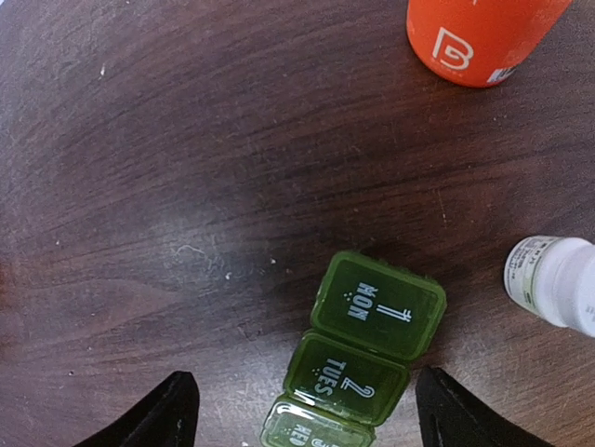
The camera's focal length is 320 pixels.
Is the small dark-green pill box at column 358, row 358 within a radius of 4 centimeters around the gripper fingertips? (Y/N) Y
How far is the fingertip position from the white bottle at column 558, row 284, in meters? 0.08 meters
